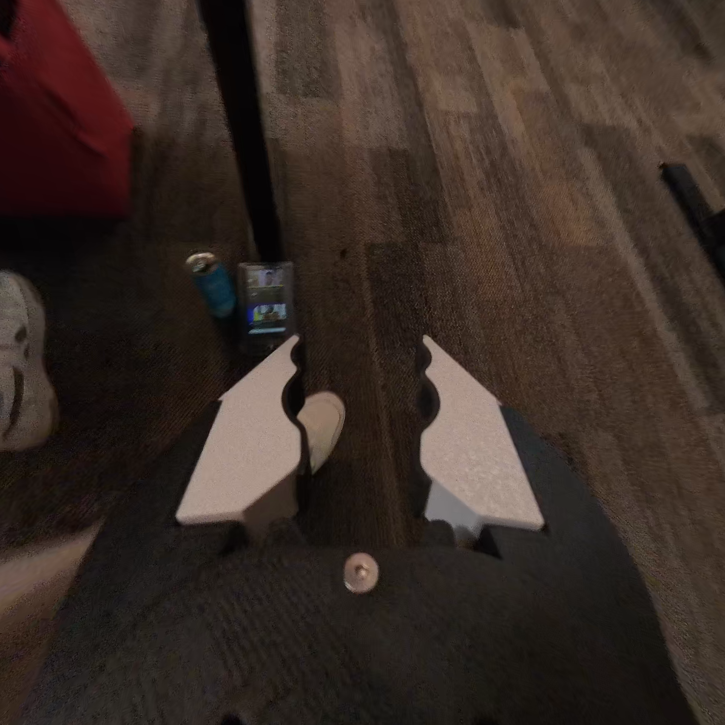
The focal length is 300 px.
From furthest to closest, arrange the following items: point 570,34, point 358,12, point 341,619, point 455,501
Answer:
point 570,34
point 358,12
point 455,501
point 341,619

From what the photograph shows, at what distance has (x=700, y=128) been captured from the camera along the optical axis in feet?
3.711

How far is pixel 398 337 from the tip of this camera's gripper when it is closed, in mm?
530

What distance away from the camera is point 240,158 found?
1.596 ft

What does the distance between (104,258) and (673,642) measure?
4.345ft

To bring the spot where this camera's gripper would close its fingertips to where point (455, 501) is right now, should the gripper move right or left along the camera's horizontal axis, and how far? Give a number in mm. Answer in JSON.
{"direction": "right", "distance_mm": 20}

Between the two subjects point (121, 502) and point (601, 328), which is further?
point (601, 328)

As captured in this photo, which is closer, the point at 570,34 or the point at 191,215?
the point at 191,215

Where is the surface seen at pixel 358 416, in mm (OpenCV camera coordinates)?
(-9, 108, 605)

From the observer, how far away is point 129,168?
2.317ft

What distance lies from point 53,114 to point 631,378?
1.243 metres

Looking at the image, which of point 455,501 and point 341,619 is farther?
point 455,501

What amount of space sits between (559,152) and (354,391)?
102.9 centimetres

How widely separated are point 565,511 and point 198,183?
912mm

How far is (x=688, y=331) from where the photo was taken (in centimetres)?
80.4

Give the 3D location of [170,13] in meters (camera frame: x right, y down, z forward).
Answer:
(-0.563, -1.023, 0.891)

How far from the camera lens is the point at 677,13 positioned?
141.6 cm

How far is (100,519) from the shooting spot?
495 millimetres

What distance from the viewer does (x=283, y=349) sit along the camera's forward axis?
0.385ft

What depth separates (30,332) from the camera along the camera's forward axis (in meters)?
0.530

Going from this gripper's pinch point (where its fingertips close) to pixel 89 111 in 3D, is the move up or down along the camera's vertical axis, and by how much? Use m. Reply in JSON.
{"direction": "up", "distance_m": 0.444}

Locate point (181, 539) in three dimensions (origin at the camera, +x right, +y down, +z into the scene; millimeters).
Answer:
(-34, 34, 58)

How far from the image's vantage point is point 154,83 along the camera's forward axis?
800mm

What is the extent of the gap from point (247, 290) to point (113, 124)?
44.4 centimetres

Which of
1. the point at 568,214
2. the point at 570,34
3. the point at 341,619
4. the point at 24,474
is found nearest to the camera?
the point at 341,619

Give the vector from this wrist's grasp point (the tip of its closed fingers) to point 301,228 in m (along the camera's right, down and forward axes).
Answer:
(-0.145, -0.307, 0.576)

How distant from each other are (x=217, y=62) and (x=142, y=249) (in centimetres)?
42.0
